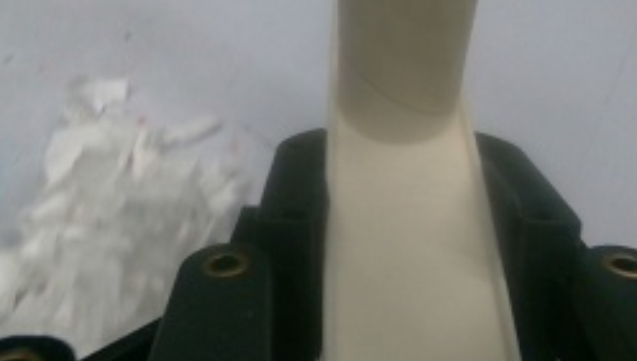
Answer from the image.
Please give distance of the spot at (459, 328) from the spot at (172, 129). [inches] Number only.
7.8
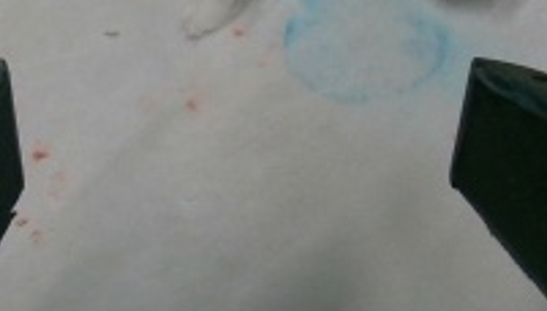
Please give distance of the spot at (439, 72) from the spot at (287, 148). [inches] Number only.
1.8
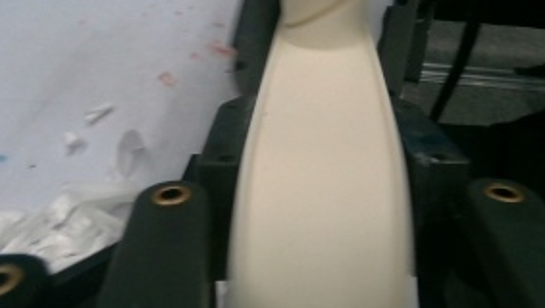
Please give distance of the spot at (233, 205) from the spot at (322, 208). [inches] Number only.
0.8
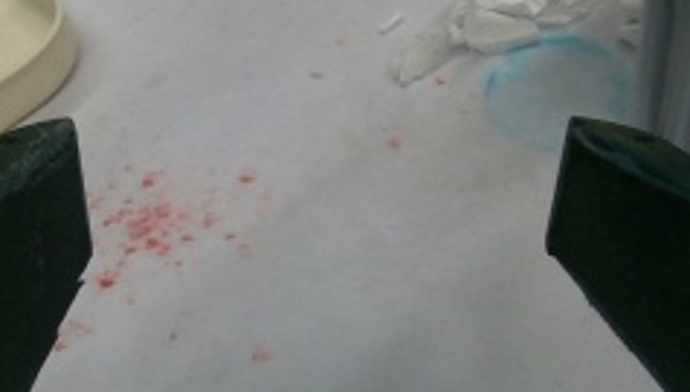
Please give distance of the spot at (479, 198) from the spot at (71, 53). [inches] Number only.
6.3
